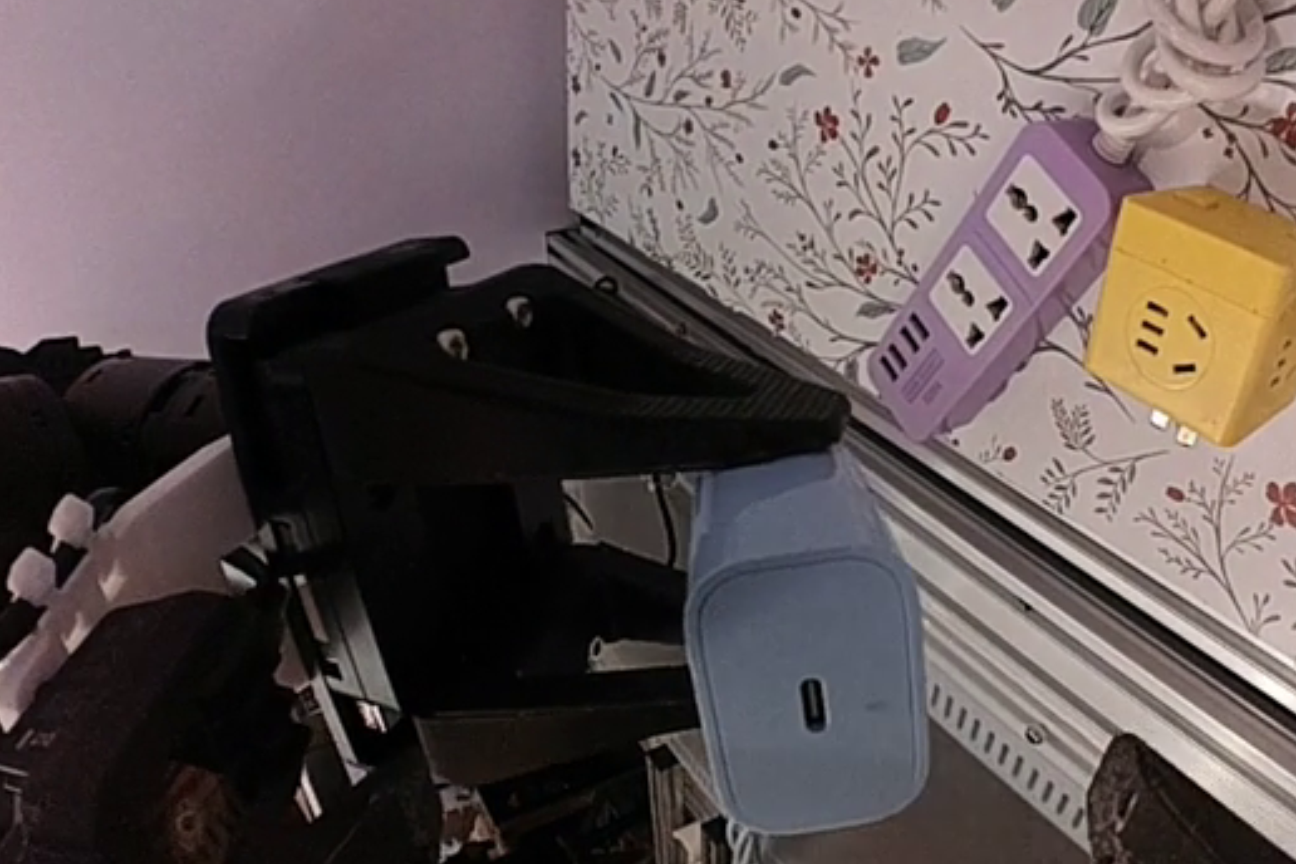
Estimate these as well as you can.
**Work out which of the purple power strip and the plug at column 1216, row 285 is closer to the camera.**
The plug

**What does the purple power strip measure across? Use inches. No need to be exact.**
2in

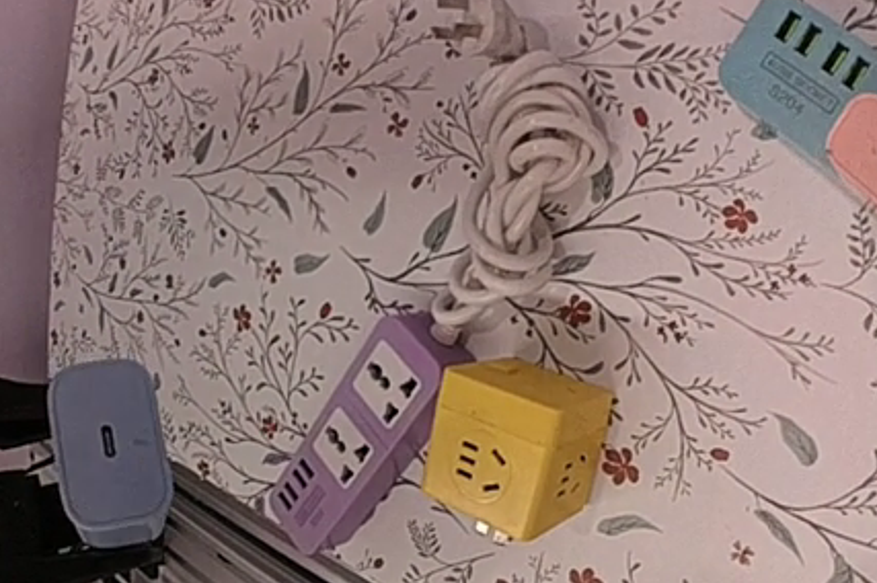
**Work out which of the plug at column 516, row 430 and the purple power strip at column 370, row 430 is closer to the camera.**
The plug

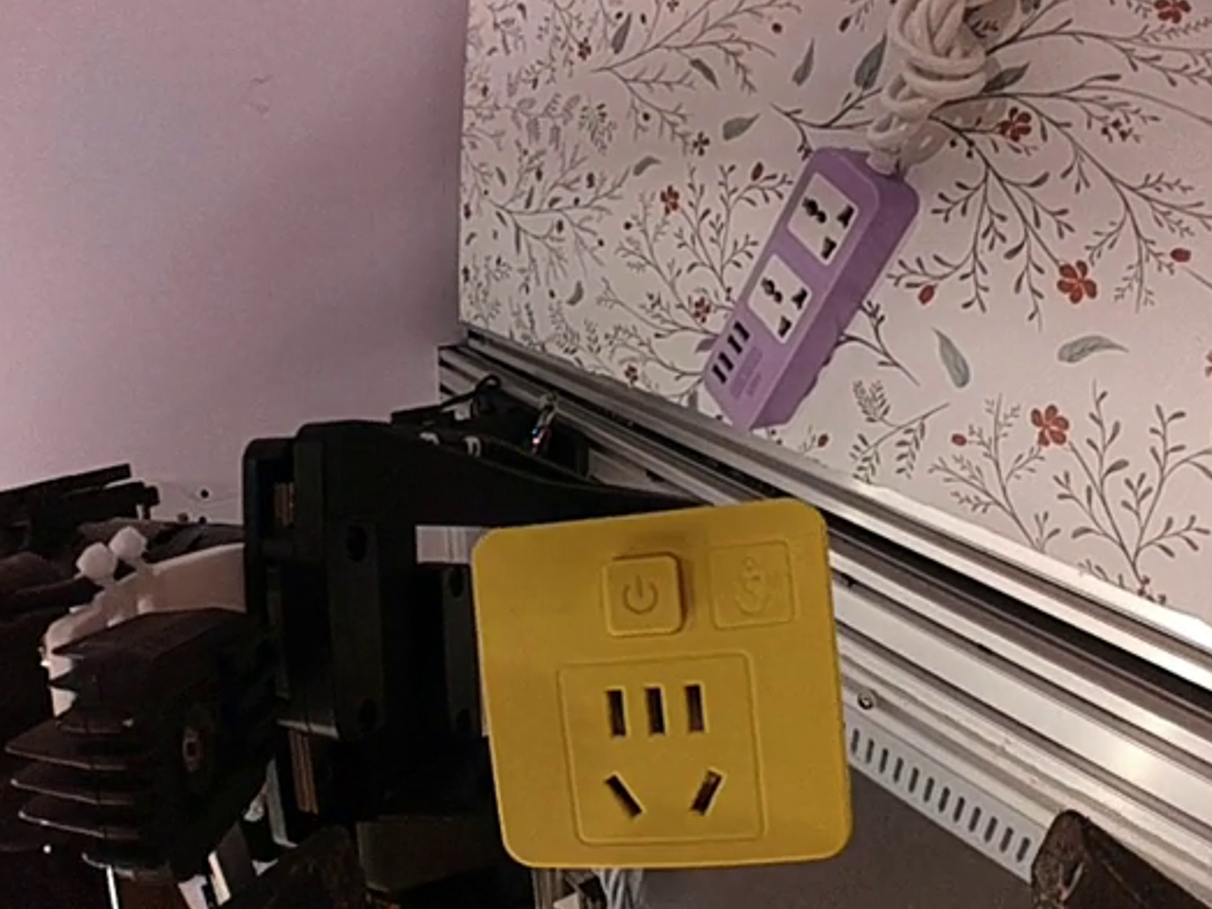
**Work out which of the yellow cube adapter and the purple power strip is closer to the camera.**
The yellow cube adapter

